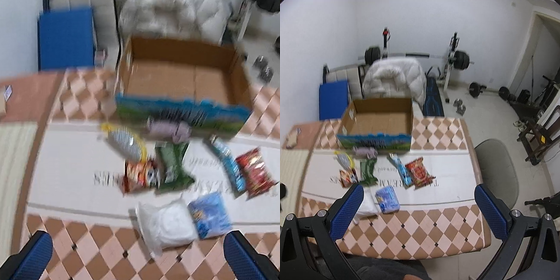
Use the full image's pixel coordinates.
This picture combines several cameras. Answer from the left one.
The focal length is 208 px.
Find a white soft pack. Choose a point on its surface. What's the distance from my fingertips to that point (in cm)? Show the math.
Where the fingertips would meet: at (137, 224), depth: about 13.1 cm
White soft pack: at (167, 225), depth: about 40.1 cm
Ahead = object depth - fingertip depth = 40.1 - 13.1 = 27.0 cm
Right of the fingertips: about 5.8 cm
Down from the fingertips: about 7.4 cm
Distance = sqrt(ahead^2 + right^2 + down^2) = sqrt(27.0^2 + 5.8^2 + 7.4^2) = 28.6 cm
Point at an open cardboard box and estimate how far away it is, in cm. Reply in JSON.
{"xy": [184, 83], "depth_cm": 58.8}
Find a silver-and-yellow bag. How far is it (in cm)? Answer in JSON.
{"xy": [124, 140], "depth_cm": 49.9}
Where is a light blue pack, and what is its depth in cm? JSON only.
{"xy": [211, 215], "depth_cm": 43.6}
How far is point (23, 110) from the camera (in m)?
0.590
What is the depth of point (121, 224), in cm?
46.7
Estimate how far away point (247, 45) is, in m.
1.719
